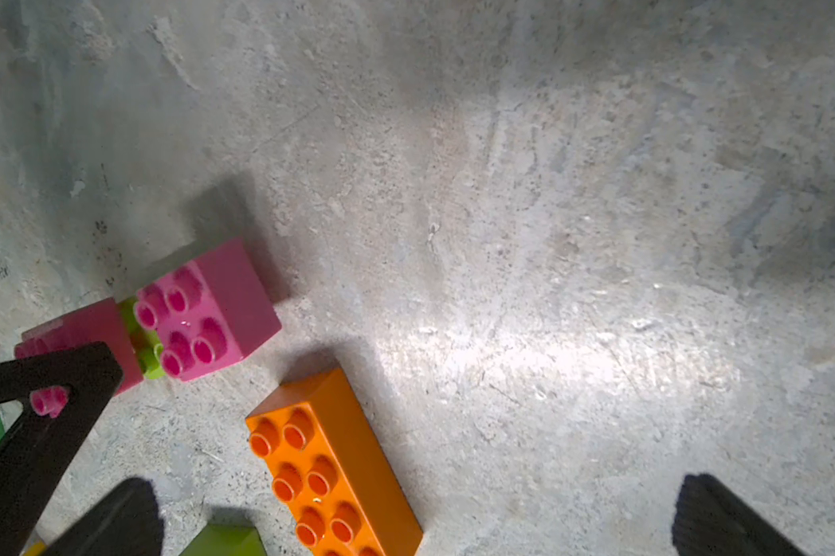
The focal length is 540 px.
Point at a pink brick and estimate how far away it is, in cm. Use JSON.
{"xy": [205, 308], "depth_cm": 16.3}
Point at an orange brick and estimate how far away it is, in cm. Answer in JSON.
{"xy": [339, 491], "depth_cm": 17.4}
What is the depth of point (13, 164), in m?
0.23
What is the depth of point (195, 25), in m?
0.18
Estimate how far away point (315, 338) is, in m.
0.19
